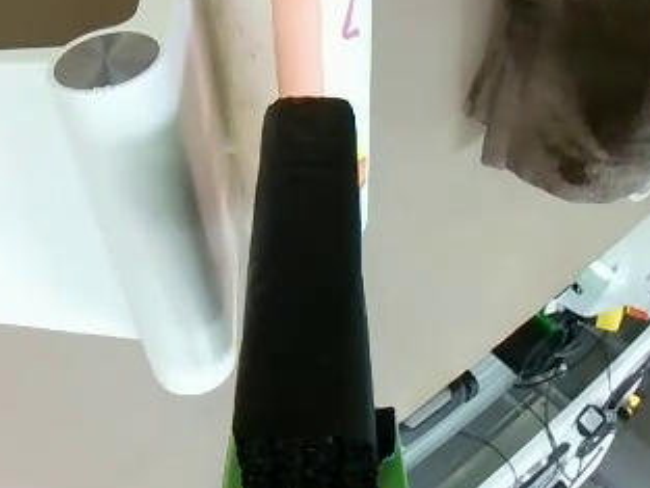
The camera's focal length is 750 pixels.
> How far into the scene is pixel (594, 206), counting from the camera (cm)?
60.0 centimeters.
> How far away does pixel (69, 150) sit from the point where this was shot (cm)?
15.7 centimeters.
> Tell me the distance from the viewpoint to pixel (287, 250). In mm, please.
120 millimeters.
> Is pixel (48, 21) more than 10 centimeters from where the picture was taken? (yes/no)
Yes.
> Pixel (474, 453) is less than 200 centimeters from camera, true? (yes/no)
Yes.
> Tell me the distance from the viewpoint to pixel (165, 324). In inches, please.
7.6 inches.
